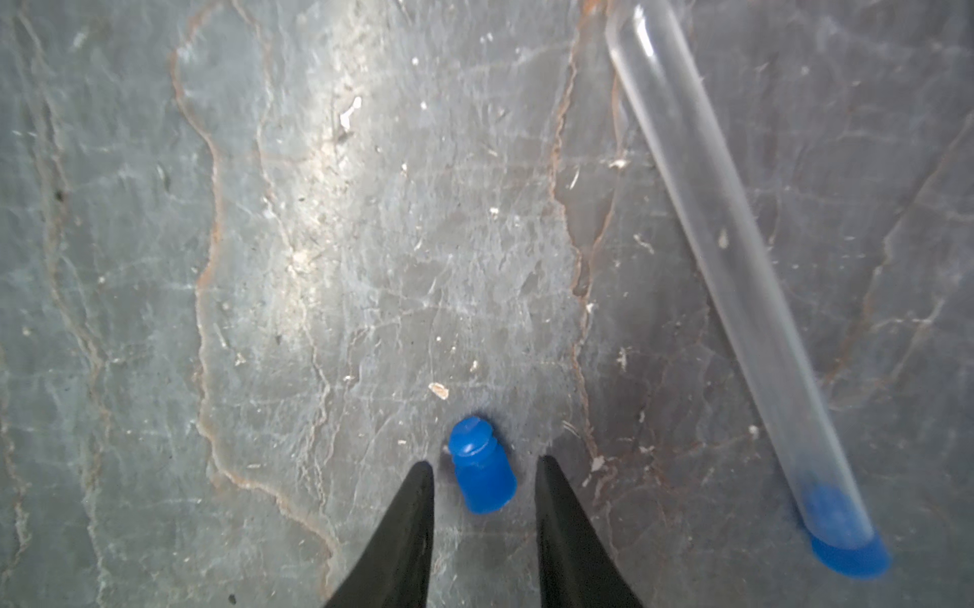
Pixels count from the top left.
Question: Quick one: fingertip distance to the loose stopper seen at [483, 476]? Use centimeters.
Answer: 0.6 centimeters

